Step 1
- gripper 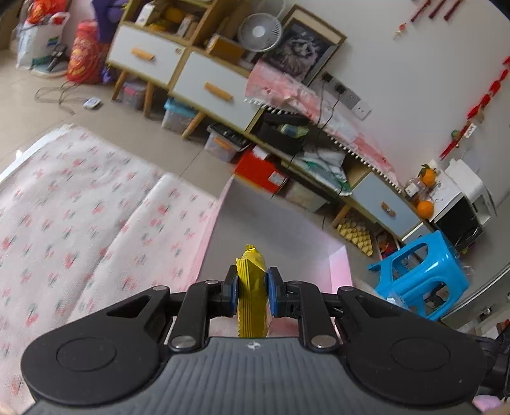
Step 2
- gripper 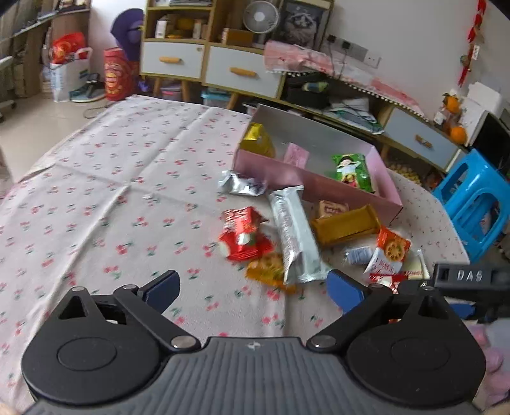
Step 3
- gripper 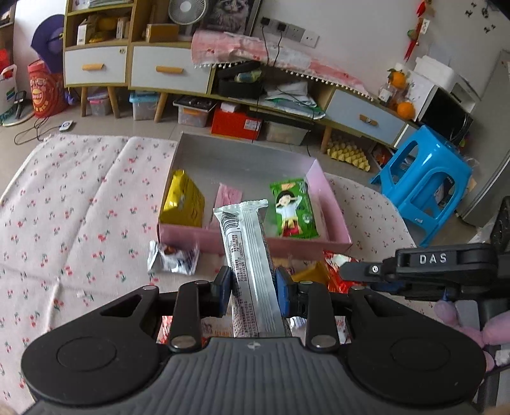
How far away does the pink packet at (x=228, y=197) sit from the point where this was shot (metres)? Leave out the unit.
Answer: 0.309
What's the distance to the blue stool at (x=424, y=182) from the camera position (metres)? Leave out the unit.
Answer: 0.782
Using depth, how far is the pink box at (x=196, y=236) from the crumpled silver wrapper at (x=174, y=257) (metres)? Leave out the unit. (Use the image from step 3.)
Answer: 0.034
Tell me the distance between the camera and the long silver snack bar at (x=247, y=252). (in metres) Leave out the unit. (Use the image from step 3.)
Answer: 0.149
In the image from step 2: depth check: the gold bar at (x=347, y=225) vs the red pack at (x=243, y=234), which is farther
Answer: gold bar
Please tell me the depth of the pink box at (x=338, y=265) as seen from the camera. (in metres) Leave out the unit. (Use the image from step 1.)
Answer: 0.409
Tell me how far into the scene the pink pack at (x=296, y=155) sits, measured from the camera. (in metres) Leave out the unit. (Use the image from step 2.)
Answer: 0.333
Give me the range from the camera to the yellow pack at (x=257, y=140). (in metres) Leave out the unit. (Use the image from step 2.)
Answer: 0.293
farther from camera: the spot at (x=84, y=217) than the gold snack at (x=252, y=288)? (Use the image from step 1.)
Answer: yep
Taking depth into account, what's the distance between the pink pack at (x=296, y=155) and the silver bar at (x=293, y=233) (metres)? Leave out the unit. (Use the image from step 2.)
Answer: 0.158
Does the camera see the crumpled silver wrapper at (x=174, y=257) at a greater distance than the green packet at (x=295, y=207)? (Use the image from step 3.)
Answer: nope
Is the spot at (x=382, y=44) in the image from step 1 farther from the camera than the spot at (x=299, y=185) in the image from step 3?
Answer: yep
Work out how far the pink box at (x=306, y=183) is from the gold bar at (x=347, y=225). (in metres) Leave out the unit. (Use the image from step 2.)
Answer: 0.076
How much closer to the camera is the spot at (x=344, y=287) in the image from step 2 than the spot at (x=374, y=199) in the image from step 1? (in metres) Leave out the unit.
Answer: 0.918
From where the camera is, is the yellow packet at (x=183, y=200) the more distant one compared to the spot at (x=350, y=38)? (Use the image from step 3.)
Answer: nope
